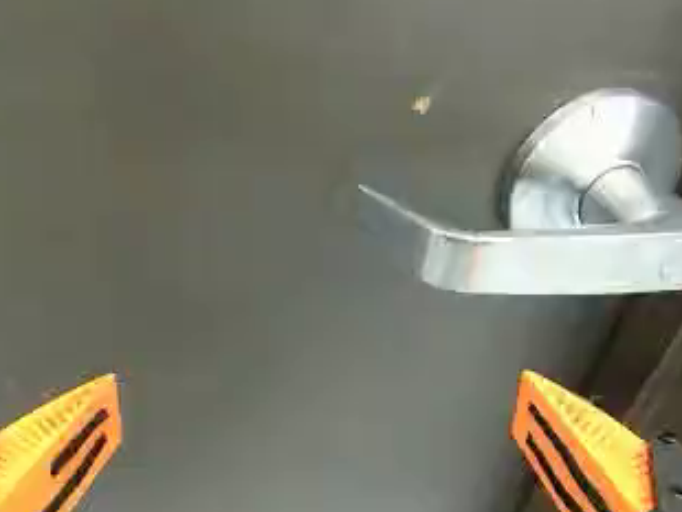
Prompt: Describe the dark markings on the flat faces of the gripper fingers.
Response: Two parallel black stripes

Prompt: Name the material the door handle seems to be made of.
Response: Silvery metal

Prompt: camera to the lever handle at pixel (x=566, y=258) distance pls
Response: 19.2 centimetres

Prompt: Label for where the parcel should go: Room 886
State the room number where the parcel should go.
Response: Room 886

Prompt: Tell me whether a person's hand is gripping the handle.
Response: No, no hand is gripping the handle.

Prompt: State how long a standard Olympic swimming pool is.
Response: A standard Olympic swimming pool is 50 metres long.

